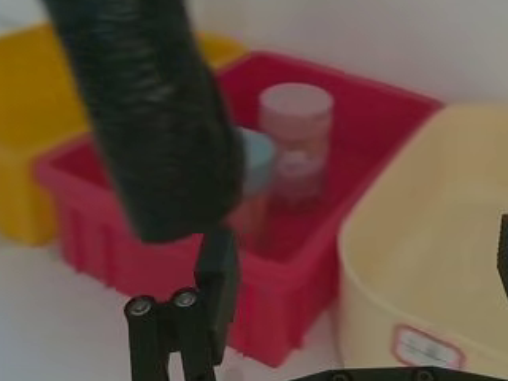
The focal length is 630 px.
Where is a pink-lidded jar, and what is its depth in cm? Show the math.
Pixel: (297, 110)
Edge pixels: (290, 204), (297, 83)
Size in the image = √((297 - 290)² + (204 - 83)²) = 121 px
Actual size ≈ 8.4 cm
Depth = focal length × actual size / size in the image = 630 × 8.4 / 121 = 43.7 cm
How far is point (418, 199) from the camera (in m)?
0.433
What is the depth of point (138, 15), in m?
0.200
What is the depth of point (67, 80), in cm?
56.2
